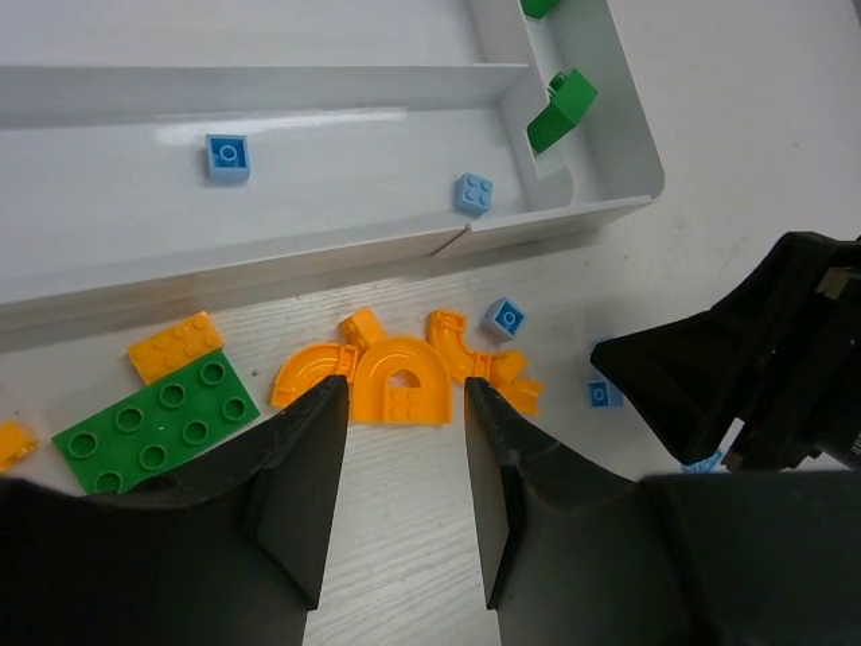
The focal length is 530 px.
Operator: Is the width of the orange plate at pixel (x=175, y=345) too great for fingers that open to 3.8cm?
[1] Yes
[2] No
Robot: [2] No
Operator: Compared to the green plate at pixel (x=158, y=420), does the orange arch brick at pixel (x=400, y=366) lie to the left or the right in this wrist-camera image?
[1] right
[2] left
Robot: [1] right
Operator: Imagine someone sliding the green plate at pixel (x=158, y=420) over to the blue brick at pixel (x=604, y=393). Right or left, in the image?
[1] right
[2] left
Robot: [1] right
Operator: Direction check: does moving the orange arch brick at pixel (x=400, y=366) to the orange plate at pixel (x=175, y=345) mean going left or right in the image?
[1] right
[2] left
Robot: [2] left
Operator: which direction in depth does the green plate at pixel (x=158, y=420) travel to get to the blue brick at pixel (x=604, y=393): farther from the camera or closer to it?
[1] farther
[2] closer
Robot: [1] farther
